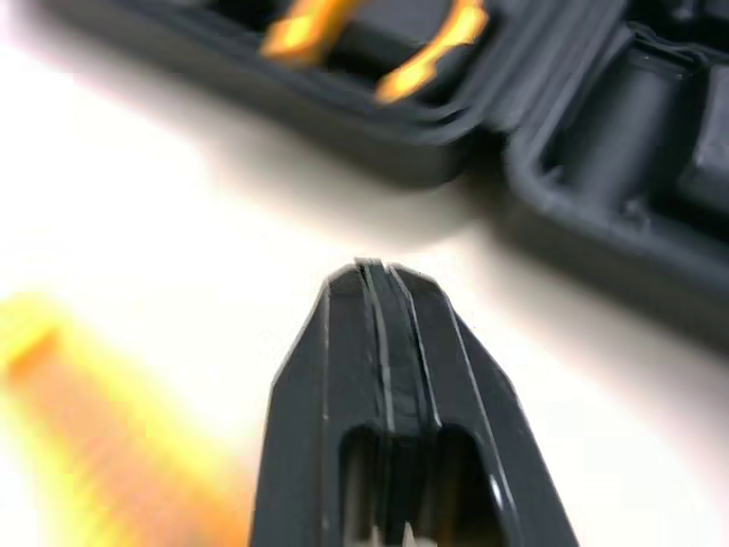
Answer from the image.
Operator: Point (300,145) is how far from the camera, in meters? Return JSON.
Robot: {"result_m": 0.148}
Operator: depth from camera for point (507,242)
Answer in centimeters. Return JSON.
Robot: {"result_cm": 12.6}
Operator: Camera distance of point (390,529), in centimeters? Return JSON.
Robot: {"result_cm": 6.2}
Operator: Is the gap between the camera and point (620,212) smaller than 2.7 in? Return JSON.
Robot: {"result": false}
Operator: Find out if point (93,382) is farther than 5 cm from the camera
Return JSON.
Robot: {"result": true}
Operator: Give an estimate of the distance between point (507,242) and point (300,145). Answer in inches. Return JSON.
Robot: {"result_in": 2.9}
